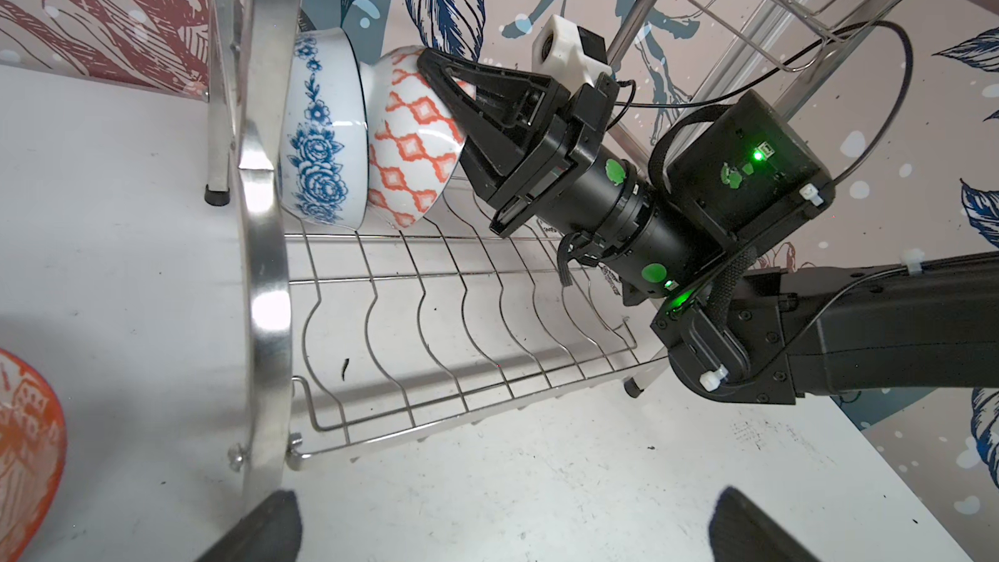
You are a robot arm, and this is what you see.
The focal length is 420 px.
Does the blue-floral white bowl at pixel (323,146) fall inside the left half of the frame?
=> yes
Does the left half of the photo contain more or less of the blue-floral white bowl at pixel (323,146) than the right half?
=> more
